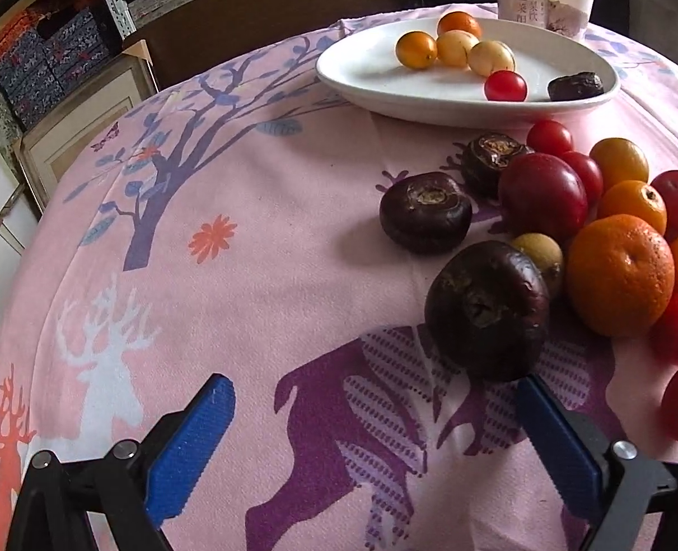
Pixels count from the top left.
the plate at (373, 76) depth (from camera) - 10.5 inches.
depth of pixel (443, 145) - 7.6 inches.
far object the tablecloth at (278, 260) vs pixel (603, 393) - The tablecloth at (278, 260).
